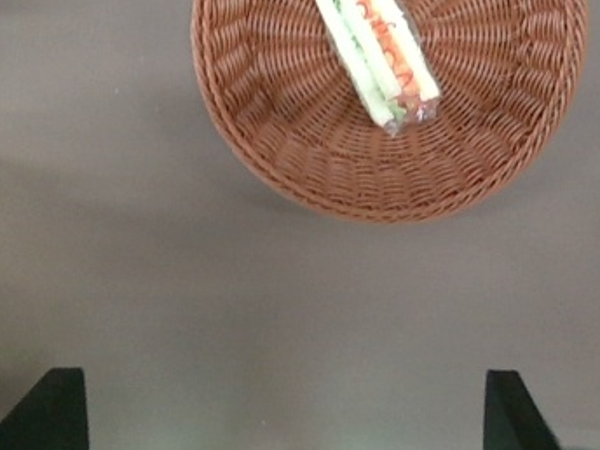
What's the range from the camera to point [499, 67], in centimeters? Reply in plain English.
It's roughly 53.0 cm from the lens.
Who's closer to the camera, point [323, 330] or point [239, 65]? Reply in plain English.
point [239, 65]
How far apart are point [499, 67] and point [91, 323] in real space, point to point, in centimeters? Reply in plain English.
Around 44.4 cm, point to point.
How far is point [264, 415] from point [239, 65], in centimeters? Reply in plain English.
roughly 35.6 cm
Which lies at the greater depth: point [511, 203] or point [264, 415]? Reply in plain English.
Point [264, 415].
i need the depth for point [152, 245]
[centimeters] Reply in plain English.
Somewhere near 63.1 cm.
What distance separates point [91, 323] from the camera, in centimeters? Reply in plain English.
66.8 cm from the camera.
